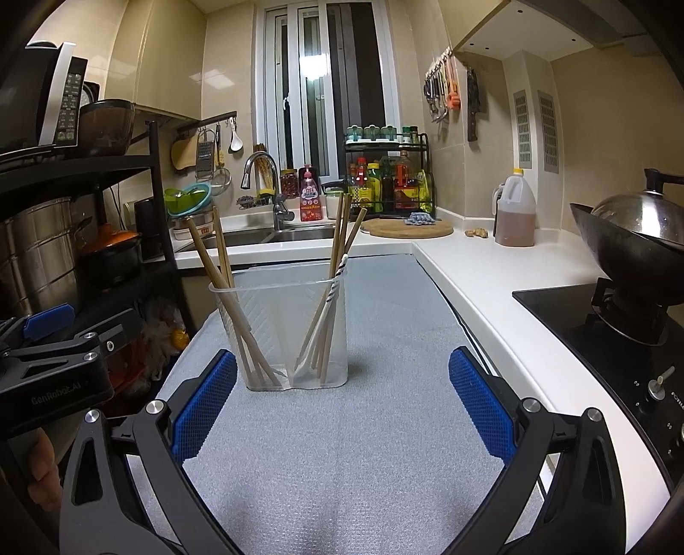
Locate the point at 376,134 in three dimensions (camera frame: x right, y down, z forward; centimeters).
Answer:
(15.5, -64.9, 103.8)

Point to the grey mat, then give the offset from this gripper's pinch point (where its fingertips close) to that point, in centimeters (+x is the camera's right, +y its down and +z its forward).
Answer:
[364, 448], offset (2.2, 13.6, 10.0)

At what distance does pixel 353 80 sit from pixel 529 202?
109.2 cm

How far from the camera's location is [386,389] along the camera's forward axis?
0.306 meters

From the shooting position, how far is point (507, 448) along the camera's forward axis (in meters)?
0.056

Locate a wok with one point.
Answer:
(632, 252)

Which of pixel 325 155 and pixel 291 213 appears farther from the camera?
pixel 325 155

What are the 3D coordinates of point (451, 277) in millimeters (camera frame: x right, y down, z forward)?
(219, -4, 493)

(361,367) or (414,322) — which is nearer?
(361,367)

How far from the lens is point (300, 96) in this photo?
1.165 m

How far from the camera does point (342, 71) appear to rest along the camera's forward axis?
1091 millimetres

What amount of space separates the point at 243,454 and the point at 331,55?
5.412 ft

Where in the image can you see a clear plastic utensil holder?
(281, 333)

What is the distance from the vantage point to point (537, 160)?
2.009ft

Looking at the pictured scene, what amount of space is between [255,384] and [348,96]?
4.593 feet

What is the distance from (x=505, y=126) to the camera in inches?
27.10

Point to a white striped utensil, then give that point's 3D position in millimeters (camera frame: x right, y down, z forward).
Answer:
[334,294], at (-8, 15, 280)

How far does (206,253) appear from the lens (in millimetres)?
246

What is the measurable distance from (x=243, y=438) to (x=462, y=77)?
3.608ft

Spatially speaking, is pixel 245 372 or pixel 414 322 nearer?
pixel 245 372

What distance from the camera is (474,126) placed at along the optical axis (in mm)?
697
